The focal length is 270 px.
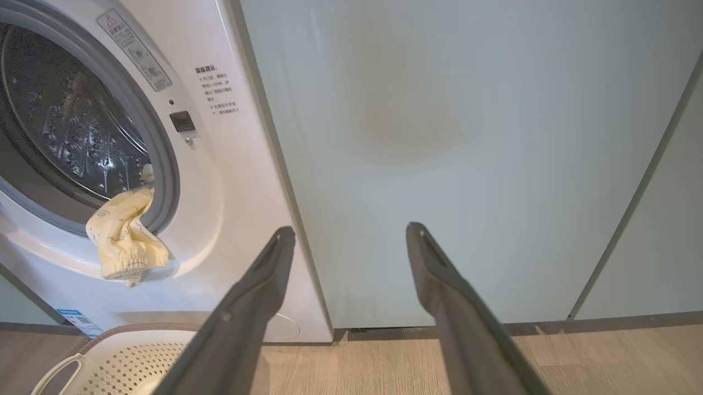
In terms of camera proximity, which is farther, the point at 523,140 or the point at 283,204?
the point at 283,204

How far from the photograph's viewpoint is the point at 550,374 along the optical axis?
1.517 feet

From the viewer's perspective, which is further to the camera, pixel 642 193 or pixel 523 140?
pixel 642 193

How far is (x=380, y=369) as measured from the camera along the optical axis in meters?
0.510

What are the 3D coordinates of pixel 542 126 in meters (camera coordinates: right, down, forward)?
(0.193, -0.072, 0.268)

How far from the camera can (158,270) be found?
45.3cm

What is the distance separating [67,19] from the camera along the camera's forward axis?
0.825 feet

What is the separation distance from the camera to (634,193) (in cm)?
30.4

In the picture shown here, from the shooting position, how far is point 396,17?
224mm

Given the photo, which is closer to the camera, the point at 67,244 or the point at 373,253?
the point at 373,253

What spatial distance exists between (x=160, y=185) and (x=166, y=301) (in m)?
0.256

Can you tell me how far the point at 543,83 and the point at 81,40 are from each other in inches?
18.10

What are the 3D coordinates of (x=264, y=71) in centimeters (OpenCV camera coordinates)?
(-8.1, -11.9, 25.4)

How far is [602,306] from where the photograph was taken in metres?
0.428

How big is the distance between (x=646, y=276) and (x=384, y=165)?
44.4 cm

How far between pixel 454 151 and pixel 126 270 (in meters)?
0.465

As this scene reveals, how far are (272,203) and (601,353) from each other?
2.134 feet

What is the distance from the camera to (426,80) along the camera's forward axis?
250 millimetres

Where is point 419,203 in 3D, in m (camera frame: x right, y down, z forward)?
(0.084, 0.008, 0.330)

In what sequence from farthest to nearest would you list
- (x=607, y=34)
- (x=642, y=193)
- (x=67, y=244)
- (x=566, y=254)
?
(x=67, y=244) > (x=566, y=254) > (x=642, y=193) > (x=607, y=34)

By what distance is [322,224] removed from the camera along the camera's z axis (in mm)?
357

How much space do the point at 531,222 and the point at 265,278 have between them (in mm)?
361

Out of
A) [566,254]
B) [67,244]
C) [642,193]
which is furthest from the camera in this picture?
[67,244]
